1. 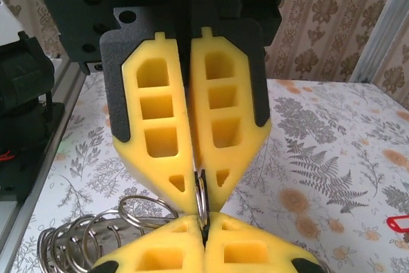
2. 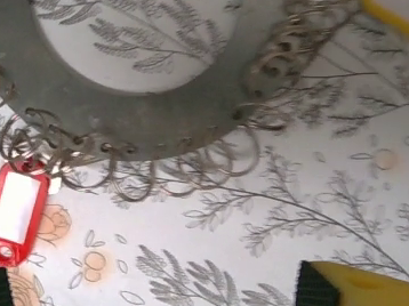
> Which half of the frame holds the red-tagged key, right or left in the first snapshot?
right
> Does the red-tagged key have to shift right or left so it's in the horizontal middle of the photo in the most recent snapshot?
right
